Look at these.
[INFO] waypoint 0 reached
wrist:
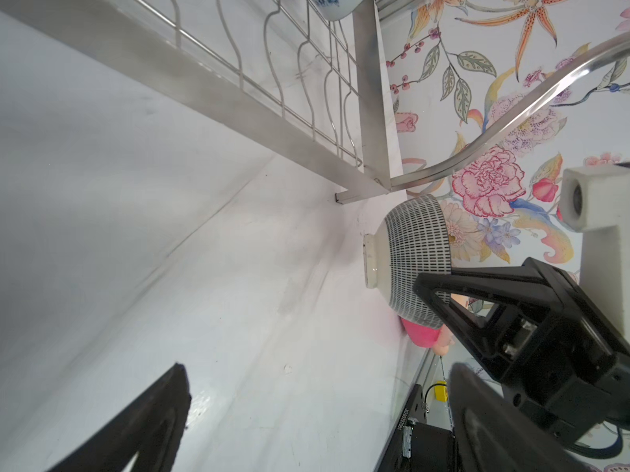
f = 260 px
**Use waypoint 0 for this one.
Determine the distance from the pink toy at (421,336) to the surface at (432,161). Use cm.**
38.8 cm

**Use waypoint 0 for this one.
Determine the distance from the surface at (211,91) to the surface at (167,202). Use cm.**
7.1 cm

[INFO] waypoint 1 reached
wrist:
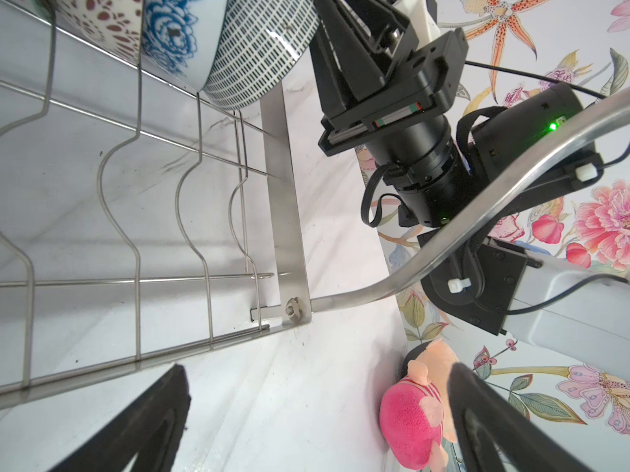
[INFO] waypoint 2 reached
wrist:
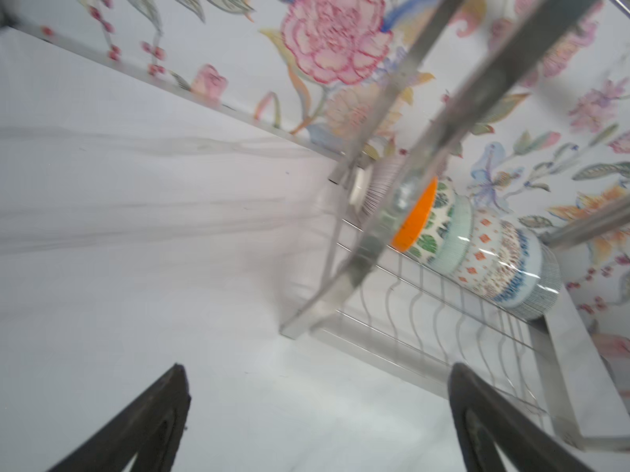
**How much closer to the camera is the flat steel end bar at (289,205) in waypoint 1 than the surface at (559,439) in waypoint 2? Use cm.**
17.8 cm

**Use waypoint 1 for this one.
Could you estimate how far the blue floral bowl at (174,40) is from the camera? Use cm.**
13.8 cm

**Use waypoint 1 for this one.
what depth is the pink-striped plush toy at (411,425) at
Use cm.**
31.9 cm

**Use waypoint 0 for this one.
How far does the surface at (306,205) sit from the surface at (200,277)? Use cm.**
13.3 cm

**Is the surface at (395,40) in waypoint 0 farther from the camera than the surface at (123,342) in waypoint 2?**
yes

